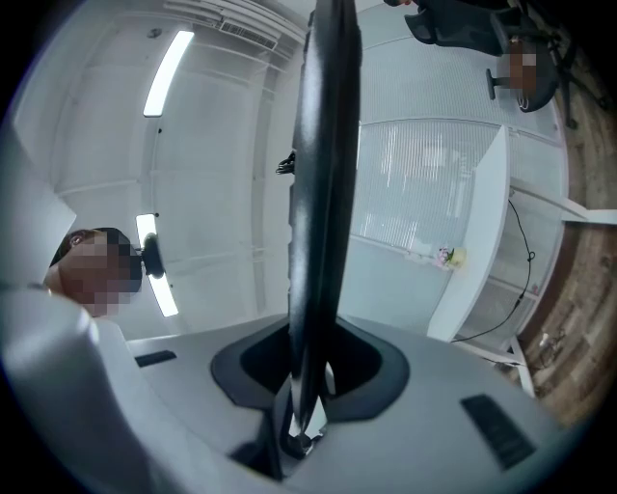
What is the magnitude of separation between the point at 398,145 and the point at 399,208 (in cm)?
49.6

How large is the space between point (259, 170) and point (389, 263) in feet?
6.812

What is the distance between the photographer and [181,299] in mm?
1542

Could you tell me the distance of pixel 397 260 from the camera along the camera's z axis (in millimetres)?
1068

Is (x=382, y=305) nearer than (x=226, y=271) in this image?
Yes

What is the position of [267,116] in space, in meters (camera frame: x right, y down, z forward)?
(-0.694, -1.919, 1.745)

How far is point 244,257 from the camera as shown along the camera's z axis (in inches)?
84.34

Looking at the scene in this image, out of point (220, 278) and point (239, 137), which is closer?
point (239, 137)

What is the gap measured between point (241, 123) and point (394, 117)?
1858 millimetres

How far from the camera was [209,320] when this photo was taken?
6.284 ft

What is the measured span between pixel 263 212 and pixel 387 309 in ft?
6.845

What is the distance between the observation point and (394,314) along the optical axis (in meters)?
1.119

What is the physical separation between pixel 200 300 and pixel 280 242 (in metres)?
1.499

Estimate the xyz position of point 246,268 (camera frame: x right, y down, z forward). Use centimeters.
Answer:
(-107.9, 41.3, 221.0)

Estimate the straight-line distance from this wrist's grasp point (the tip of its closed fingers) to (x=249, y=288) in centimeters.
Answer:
257.5

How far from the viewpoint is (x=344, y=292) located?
1.484 metres

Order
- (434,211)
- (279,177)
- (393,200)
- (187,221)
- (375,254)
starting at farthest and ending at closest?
(279,177) → (187,221) → (375,254) → (393,200) → (434,211)

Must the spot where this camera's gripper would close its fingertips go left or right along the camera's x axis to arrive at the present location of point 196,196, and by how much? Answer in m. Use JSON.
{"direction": "left", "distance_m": 1.415}

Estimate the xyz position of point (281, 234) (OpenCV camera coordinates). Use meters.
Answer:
(-0.464, -0.117, 2.063)

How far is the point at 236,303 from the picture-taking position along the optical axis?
7.338ft

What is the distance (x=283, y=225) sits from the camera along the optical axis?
1.991 m

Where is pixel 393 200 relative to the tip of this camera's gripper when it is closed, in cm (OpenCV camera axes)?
(62.7, -38.3, 91.4)

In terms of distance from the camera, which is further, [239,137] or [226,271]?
[226,271]

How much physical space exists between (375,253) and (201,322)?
265.7 centimetres

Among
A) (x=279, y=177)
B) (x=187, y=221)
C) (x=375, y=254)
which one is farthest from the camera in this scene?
(x=279, y=177)

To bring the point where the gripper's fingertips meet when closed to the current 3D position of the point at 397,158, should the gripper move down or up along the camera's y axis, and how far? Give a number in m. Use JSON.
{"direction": "up", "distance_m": 0.694}

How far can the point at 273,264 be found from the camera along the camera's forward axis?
2341 millimetres
